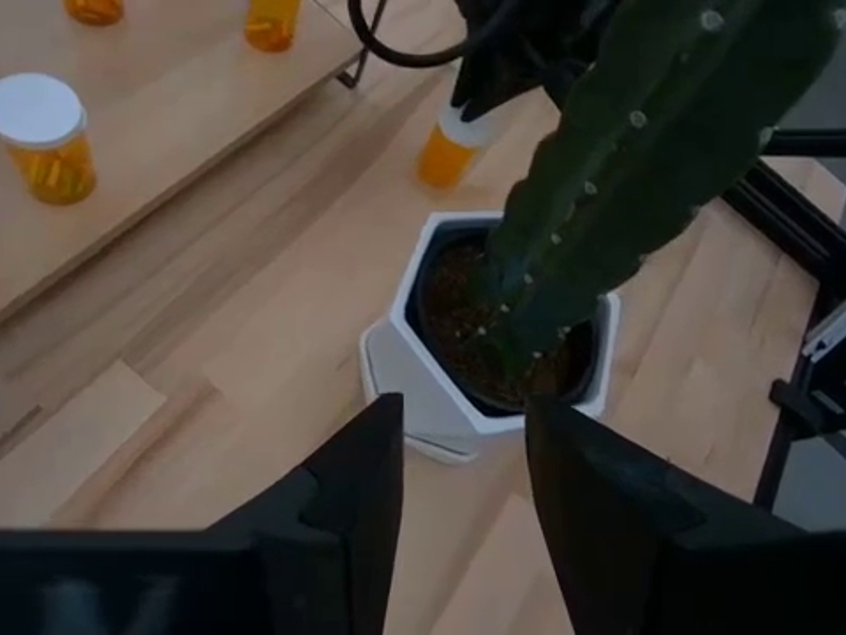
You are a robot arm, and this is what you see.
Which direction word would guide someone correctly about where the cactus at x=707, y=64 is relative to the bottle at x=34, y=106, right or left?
right
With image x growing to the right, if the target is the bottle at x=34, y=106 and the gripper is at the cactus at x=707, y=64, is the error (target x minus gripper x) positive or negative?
negative
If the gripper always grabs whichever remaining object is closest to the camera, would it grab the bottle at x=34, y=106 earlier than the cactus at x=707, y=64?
no
